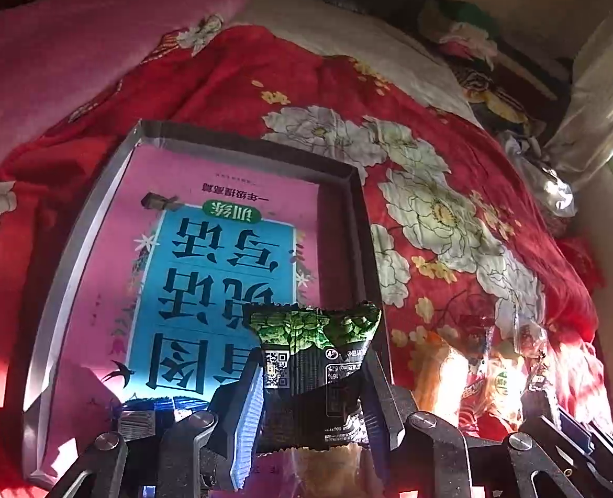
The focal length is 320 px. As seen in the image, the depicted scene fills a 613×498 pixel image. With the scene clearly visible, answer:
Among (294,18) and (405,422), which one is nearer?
(405,422)

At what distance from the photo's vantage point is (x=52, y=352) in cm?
15.1

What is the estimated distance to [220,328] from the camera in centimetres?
21.2

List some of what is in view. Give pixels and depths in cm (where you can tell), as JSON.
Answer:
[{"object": "red flowered quilt", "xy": [454, 189], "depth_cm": 43.7}, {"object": "small blue wrapped snack", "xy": [149, 416], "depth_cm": 14.2}, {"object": "grey tray", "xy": [77, 251], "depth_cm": 18.8}, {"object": "pink blanket", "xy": [35, 47]}]

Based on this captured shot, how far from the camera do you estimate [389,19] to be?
5.085ft

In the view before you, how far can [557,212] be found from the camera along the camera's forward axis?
44.30 inches

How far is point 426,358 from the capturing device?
0.769ft

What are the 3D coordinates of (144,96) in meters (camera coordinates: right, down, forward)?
(-0.194, -0.187, 0.324)

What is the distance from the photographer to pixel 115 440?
0.063 m

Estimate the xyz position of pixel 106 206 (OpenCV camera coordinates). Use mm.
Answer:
(-165, -38, 230)

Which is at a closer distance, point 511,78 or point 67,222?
point 67,222

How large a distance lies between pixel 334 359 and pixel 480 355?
7.74 inches

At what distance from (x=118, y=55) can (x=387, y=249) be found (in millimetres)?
428

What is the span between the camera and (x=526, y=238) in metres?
0.441

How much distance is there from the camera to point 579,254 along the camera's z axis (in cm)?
117.6

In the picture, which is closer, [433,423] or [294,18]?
[433,423]

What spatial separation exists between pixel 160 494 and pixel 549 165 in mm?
1820

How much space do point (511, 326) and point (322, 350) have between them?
0.291 meters
